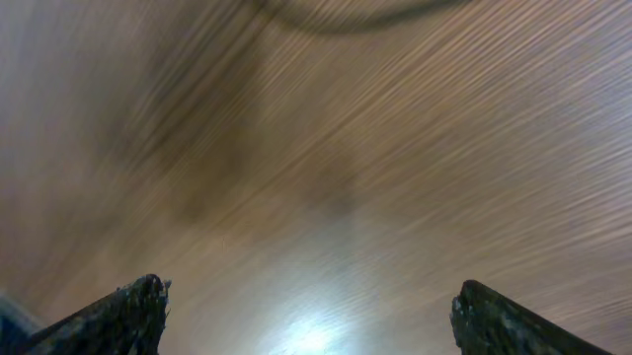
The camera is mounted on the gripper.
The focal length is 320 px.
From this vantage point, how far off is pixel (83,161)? 28.8 cm
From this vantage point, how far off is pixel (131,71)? 23.6 cm
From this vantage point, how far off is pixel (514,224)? 14.9 cm
